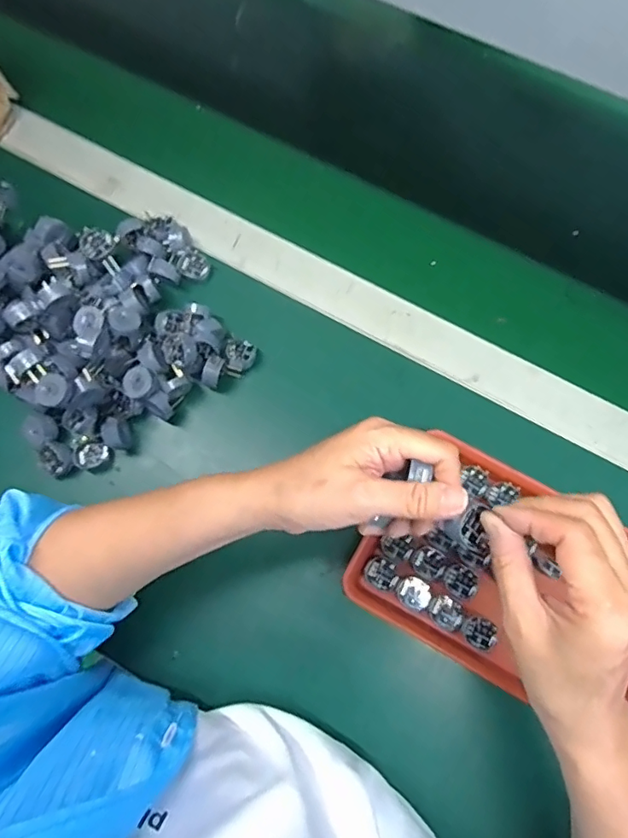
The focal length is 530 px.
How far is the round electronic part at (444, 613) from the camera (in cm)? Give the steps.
Edges: (447, 595), (447, 632)
Real size ≈ 2.9 cm
Apparent size = 632 - 595 = 37 px
Distance = focal length * real size / apparent size = 530 * 2.9 / 37 = 41.5 cm
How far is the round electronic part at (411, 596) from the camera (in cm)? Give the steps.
Edges: (398, 583), (429, 603)
Real size ≈ 3.0 cm
Apparent size = sqrt((429 - 398)^2 + (603 - 583)^2) = 37 px
Distance = focal length * real size / apparent size = 530 * 3.0 / 37 = 43.0 cm
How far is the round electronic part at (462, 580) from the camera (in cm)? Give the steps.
Edges: (460, 564), (460, 600)
Real size ≈ 3.0 cm
Apparent size = 600 - 564 = 36 px
Distance = focal length * real size / apparent size = 530 * 3.0 / 36 = 44.2 cm
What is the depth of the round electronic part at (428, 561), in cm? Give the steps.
Edges: (411, 555), (444, 571)
Real size ≈ 3.0 cm
Apparent size = sqrt((444 - 411)^2 + (571 - 555)^2) = 37 px
Distance = focal length * real size / apparent size = 530 * 3.0 / 37 = 43.0 cm
